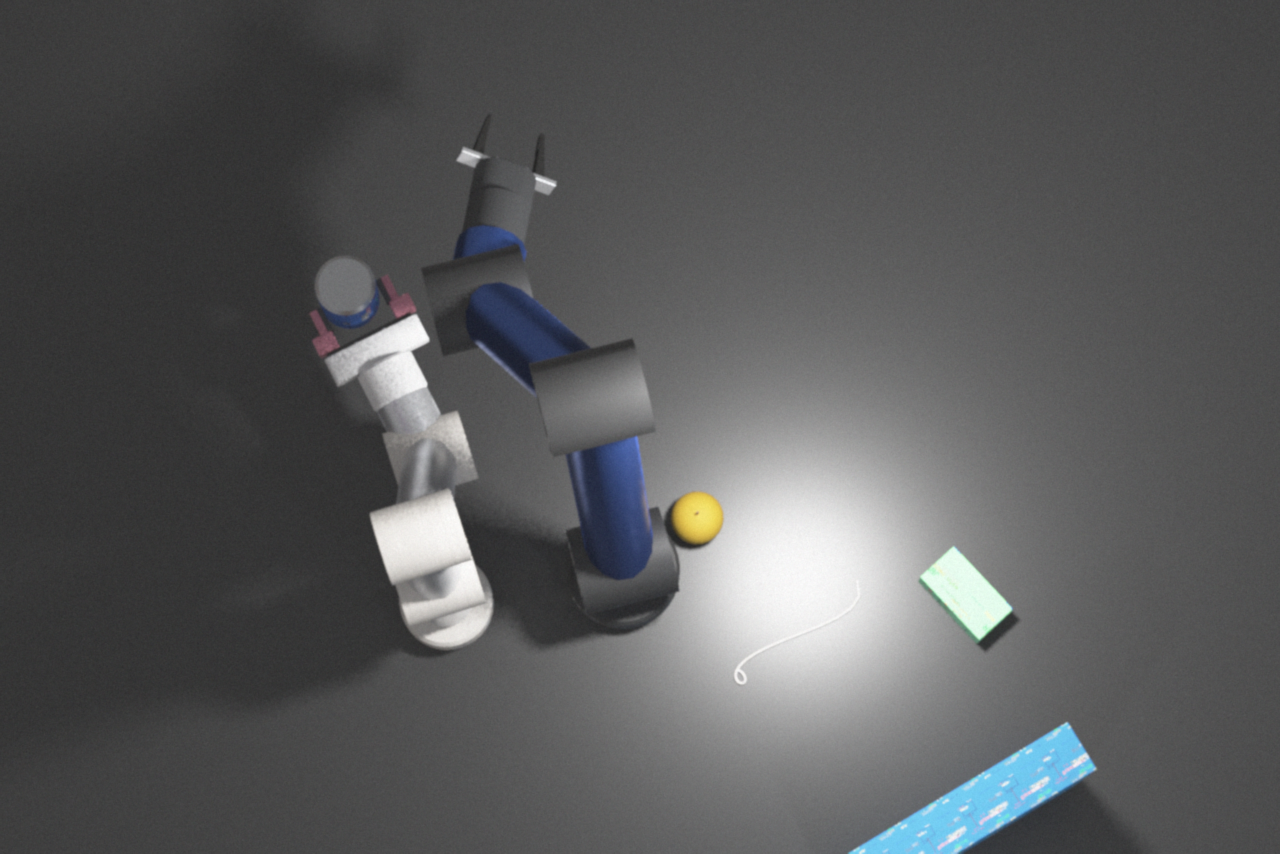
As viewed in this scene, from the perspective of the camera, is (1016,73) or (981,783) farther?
(1016,73)

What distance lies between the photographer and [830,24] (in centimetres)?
393.2

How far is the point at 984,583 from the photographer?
376.7 cm

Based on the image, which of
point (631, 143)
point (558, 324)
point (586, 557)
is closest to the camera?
point (558, 324)

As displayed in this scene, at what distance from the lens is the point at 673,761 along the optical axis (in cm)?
376.6

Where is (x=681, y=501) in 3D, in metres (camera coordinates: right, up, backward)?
(0.047, -0.084, -3.777)

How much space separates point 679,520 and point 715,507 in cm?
4.3

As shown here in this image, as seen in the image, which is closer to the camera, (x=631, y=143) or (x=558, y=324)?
(x=558, y=324)

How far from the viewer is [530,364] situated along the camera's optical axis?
10.937 ft

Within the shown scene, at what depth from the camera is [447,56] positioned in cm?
392.7

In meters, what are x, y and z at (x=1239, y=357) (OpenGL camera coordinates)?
(0.688, 0.080, -3.852)

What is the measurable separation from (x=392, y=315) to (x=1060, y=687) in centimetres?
87.2

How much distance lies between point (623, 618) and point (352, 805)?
1.208 ft

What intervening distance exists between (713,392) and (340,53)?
1.950ft

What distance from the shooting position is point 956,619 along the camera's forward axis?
3779 millimetres

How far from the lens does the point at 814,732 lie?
377.1cm

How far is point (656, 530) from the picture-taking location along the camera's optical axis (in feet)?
12.06
